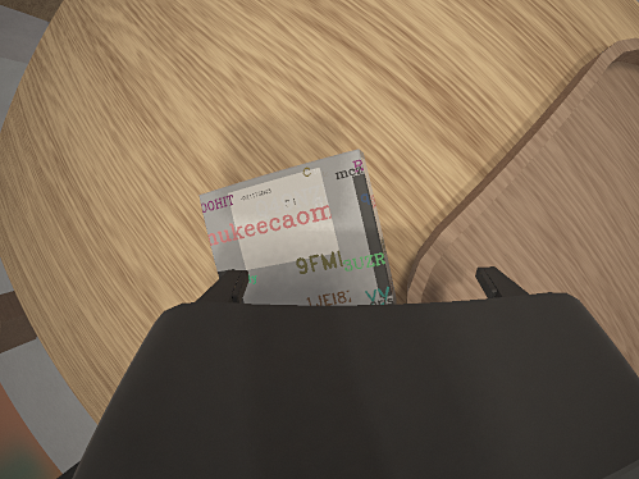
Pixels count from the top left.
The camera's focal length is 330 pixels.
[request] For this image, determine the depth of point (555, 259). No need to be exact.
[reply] 16 cm
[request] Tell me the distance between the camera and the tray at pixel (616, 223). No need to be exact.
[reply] 15 cm
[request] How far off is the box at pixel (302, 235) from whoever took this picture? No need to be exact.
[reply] 18 cm
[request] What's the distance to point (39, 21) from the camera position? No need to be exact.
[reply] 130 cm
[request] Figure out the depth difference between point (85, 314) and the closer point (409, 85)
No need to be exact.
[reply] 11 cm
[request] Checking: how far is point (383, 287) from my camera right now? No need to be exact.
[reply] 18 cm
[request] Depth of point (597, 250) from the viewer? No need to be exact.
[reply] 16 cm
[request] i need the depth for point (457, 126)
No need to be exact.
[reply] 17 cm
